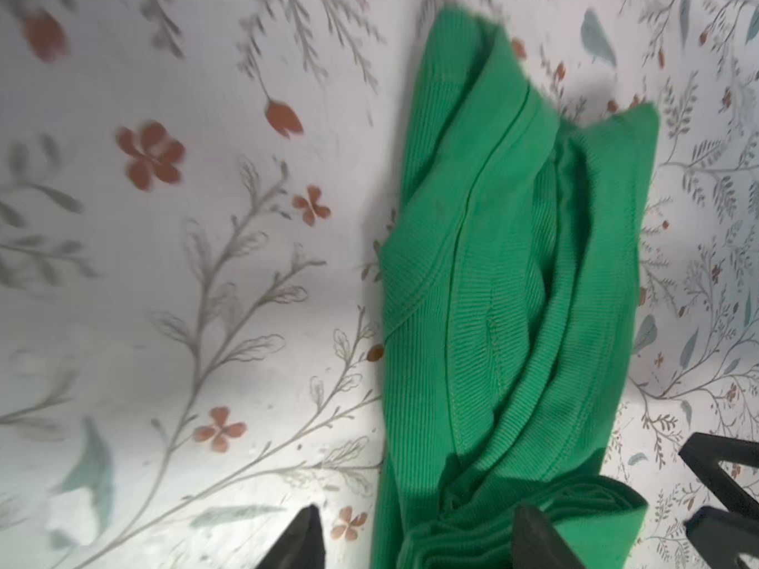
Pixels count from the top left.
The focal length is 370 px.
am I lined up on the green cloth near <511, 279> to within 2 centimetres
no
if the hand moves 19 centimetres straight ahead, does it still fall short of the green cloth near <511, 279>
no
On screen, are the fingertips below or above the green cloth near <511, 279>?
below
